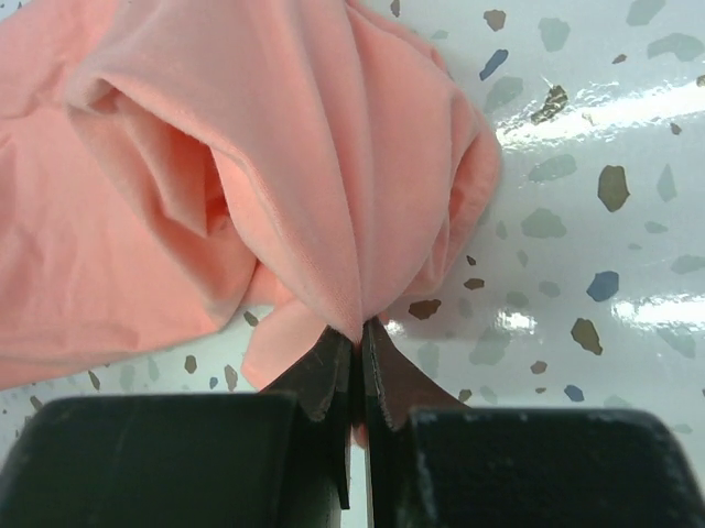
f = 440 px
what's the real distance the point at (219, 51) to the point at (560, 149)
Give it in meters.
From the point at (219, 51) to the point at (560, 149) it is 0.153 m.
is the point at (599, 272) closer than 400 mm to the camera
yes
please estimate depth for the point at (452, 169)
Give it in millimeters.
From the viewpoint of this photo, the point at (452, 169) is 190 mm away.
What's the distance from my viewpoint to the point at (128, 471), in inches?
Looking through the camera, the point at (128, 471) is about 1.2 in away.
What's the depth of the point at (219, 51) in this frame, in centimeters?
The depth of the point at (219, 51) is 12.9 cm.
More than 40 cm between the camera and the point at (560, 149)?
no
